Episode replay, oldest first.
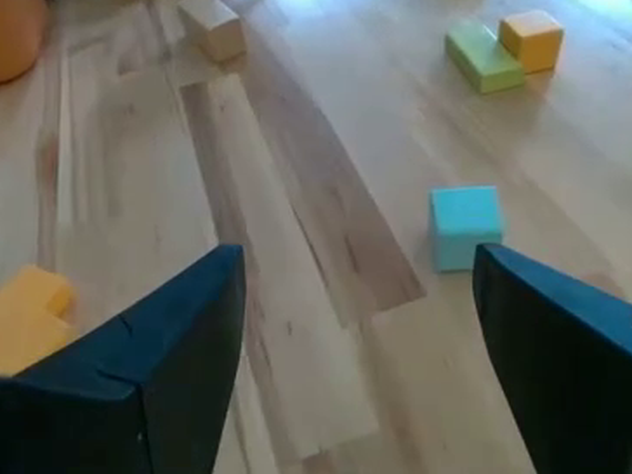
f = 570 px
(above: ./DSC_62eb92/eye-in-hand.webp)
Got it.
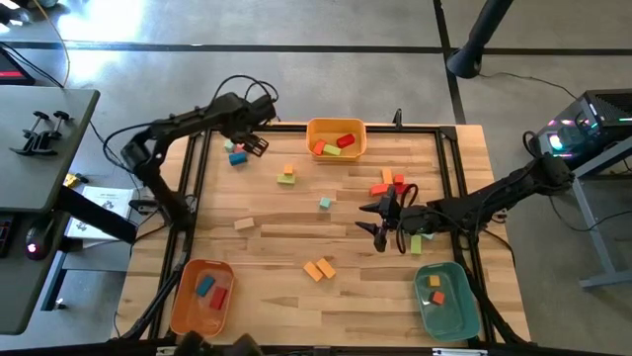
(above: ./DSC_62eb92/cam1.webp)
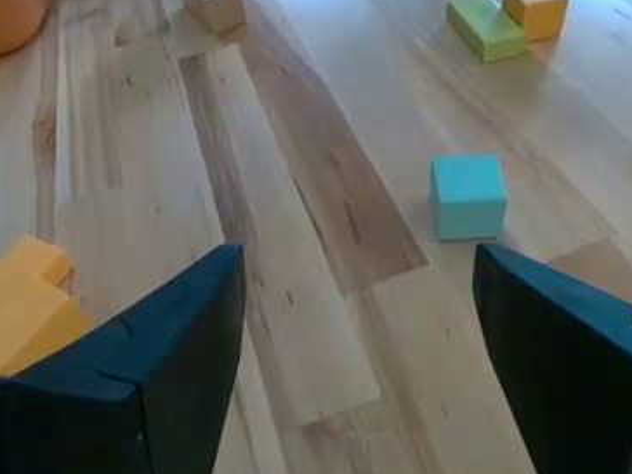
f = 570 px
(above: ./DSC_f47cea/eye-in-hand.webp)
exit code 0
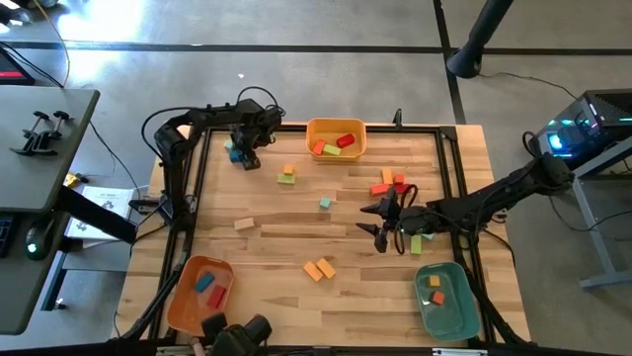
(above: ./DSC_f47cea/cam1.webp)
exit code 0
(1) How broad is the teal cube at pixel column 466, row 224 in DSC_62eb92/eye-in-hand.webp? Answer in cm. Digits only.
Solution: 3.2
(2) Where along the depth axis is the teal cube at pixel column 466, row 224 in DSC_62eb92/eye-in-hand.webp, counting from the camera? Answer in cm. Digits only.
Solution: 25.4
